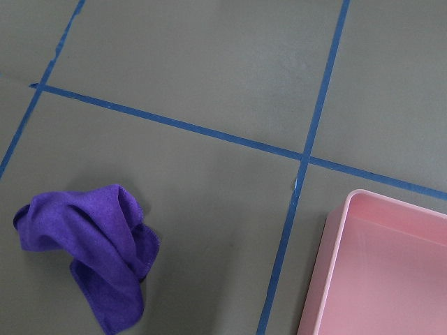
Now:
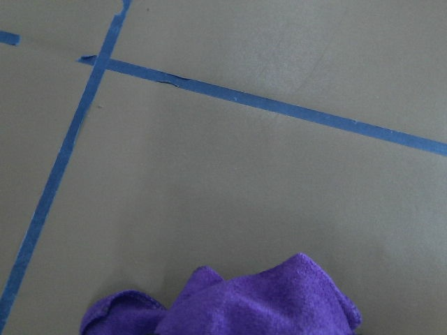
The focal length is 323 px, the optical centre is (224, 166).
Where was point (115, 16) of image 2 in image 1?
[50, 60]
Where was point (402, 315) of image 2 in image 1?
[181, 223]
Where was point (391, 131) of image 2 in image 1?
[193, 125]
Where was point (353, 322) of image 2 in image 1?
[138, 217]
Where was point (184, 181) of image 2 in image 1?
[76, 151]
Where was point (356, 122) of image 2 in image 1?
[174, 120]
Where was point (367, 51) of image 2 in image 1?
[188, 80]
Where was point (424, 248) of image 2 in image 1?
[200, 189]
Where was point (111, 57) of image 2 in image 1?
[46, 84]
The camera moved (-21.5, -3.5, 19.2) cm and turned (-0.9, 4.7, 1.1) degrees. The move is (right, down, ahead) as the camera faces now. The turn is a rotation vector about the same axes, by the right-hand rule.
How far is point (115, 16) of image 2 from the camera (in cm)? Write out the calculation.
Match in image 1: (50, 60)
Lens distortion: small
Corrected for the turn = (50, 60) rotated by (0.9, -4.7, -1.1) degrees = (11, 53)
Shift in x = 11 - 115 = -104 px
Pixels from centre = 11 - 224 = -213 px
Depth = (focal length × move right - pixels from centre × move ahead) / shift = (323 × (-21.5) - (-213) × 19.2) / (-104) = (-6944.5 - (-4089.6)) / (-104) = -2854.9 / (-104) = 27.5 cm
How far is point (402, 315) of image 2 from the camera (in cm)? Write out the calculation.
Match in image 1: (181, 223)
Lens distortion: small
Corrected for the turn = (181, 223) rotated by (0.9, -4.7, -1.1) degrees = (155, 220)
Shift in x = 155 - 402 = -247 px
Pixels from centre = 155 - 224 = -69 px
Depth = (focal length × move right - pixels from centre × move ahead) / shift = (323 × (-21.5) - (-69) × 19.2) / (-247) = (-6944.5 - (-1324.8)) / (-247) = -5619.7 / (-247) = 22.8 cm
